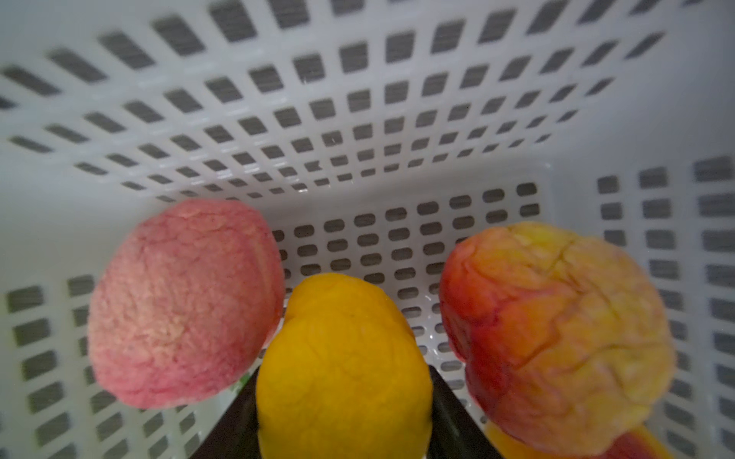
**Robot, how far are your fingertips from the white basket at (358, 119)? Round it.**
Around 3 inches to the white basket at (358, 119).

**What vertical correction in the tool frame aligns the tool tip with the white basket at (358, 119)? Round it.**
The gripper should go 3 inches up.

